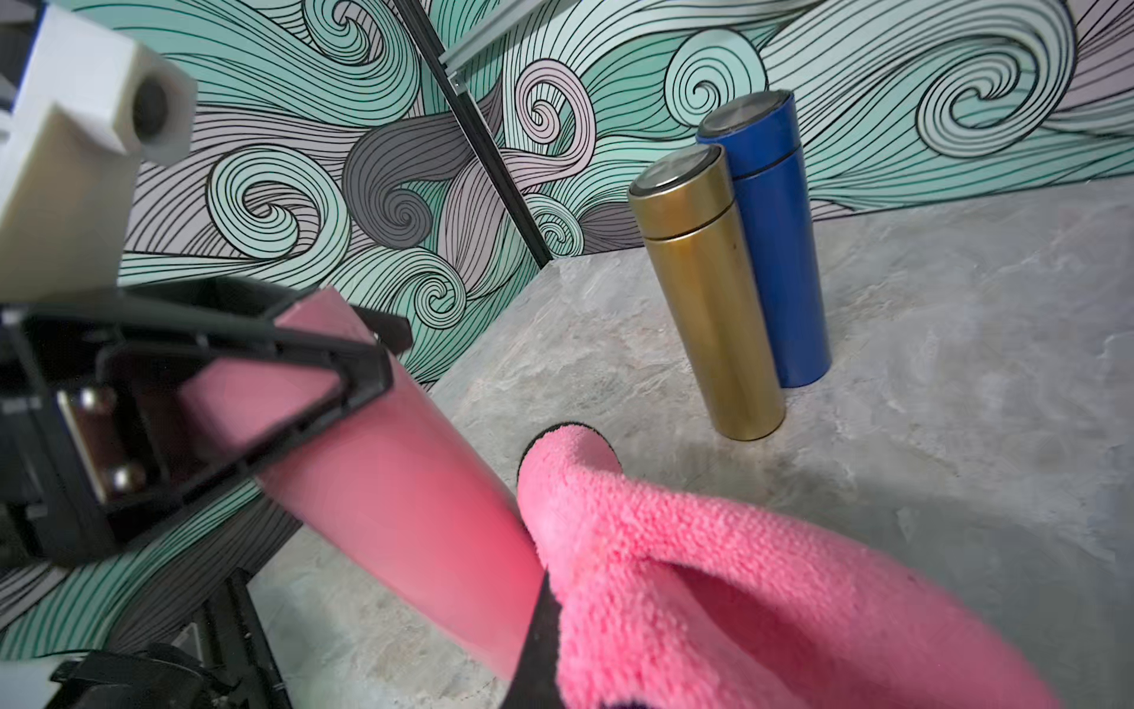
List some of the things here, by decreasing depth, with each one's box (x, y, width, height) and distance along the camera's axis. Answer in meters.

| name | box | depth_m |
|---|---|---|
| blue thermos bottle | [696, 90, 134, 298] | 0.254 |
| gold thermos bottle | [628, 145, 157, 295] | 0.242 |

